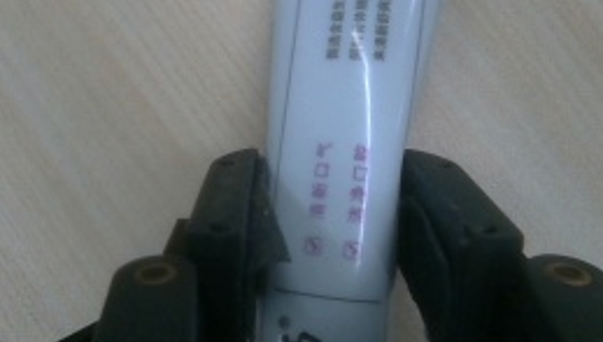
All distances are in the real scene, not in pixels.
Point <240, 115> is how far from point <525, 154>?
68 millimeters
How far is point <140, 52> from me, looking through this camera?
Roughly 119 millimeters from the viewpoint.
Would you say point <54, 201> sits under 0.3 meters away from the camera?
Yes
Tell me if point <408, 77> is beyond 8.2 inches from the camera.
No
